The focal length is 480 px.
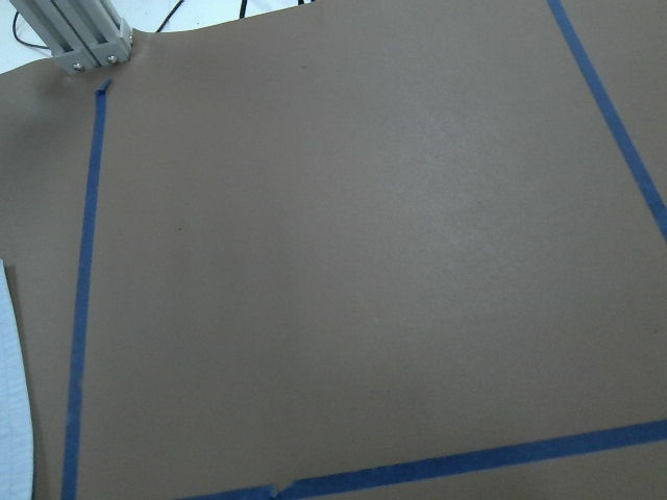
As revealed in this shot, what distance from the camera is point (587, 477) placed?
0.253m

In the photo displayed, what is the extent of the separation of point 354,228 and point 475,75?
0.532 ft

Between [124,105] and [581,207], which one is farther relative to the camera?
[124,105]

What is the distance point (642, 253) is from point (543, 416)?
0.122m

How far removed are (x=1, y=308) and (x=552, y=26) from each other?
18.87 inches

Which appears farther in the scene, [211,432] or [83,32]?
[83,32]

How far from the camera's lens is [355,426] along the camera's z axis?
0.925 feet

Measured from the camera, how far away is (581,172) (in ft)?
1.085

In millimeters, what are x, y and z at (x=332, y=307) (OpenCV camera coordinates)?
(-1, 39, 317)

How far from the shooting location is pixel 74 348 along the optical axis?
0.332 m

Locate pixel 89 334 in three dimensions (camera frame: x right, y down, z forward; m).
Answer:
(-0.171, 0.060, 0.335)

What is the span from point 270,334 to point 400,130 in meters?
0.182

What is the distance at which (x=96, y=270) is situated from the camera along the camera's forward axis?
0.358 metres

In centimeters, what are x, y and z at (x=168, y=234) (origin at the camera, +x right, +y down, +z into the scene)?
(-12.5, -1.0, 36.2)

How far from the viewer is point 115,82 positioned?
17.34 inches

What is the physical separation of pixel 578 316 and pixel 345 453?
0.528 feet

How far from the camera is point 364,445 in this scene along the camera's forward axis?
277 millimetres

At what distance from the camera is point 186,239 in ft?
1.173

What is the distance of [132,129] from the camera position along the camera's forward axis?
0.413 metres

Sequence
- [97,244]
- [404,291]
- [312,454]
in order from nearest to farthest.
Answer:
[312,454], [404,291], [97,244]

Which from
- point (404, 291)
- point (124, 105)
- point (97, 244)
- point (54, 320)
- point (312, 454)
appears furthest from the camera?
point (124, 105)

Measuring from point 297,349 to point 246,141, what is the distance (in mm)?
178
